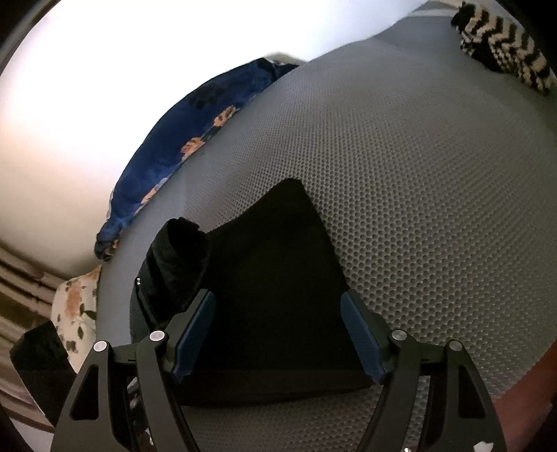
**Question:** What's the camera depth reading for the point at x=383, y=331, in centimetres?
**Answer:** Its depth is about 7.6 centimetres.

**Question:** Estimate how far from the lens the point at x=420, y=78 is. Measure in centimetres.
**Answer:** Approximately 18.9 centimetres.

**Question:** So how far is the point at x=420, y=78 from the point at x=295, y=250, in centimetres?
**Answer:** About 30.2 centimetres, straight-line.

**Question:** am i right that the point at x=295, y=250 is further from camera than the point at x=109, y=215
Write 1 for yes and 0 for no.
**Answer:** 0

**Question:** how far the point at x=383, y=331 from the point at x=109, y=215
Measure in centimetres.
**Answer:** About 70.3 centimetres.

**Question:** the point at x=202, y=180 or the point at x=262, y=222 nearer to camera
**Answer:** The point at x=262, y=222 is nearer the lens.

**Question:** From this vantage point, how far off is the point at x=190, y=357, in centimetres?
**Answer:** It's 7.4 centimetres away.

